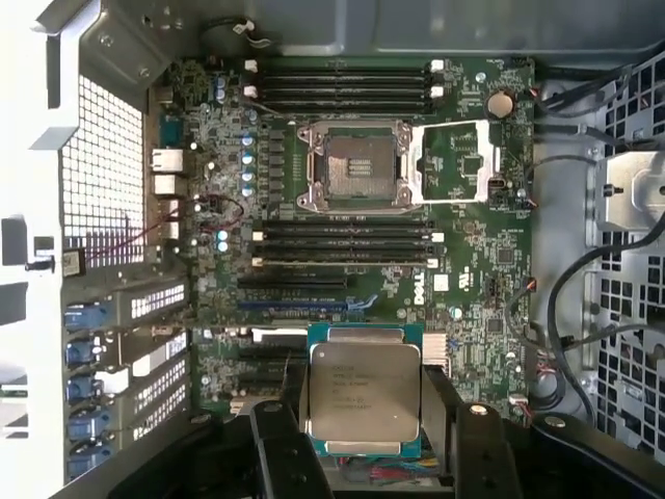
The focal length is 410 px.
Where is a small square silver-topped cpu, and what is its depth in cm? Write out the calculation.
Position in the image: (364, 384)
Edges: (363, 441), (365, 345)
Span in pixels = √((365 − 363)² + (441 − 345)²) = 96 px
Physical span ≈ 3.8 cm
Depth = focal length × physical span / span in pixels = 410 × 3.8 / 96 = 16.2 cm
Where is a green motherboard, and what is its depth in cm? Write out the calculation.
Position in the image: (356, 184)
Edges: (187, 233), (530, 236)
Span in pixels = √((530 − 187)² + (236 − 233)²) = 343 px
Physical span ≈ 28.5 cm
Depth = focal length × physical span / span in pixels = 410 × 28.5 / 343 = 34.1 cm
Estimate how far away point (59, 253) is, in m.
0.195
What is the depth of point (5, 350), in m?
0.368
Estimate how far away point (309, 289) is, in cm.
34.5
